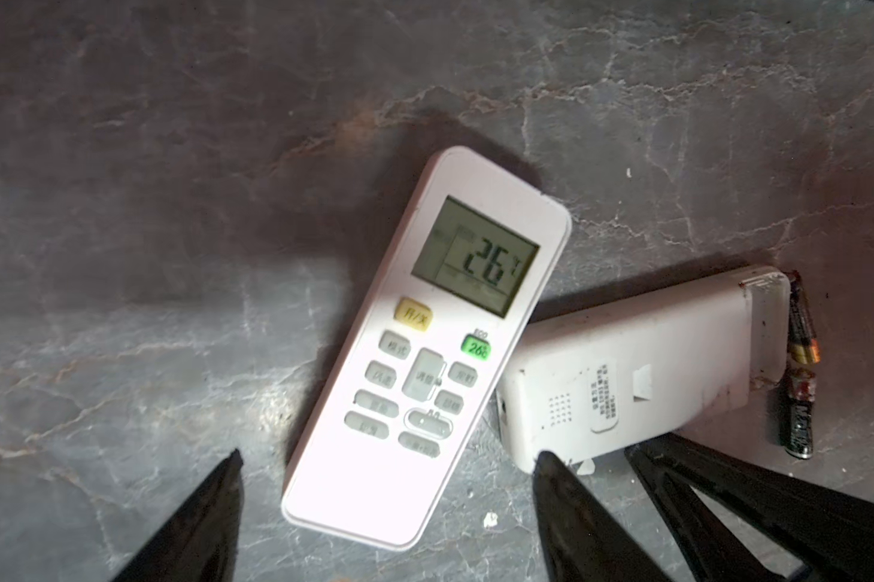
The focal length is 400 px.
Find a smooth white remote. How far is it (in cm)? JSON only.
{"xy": [482, 232], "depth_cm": 13.6}
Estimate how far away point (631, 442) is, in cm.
16.3
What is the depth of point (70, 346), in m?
0.128
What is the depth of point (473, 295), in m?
0.140
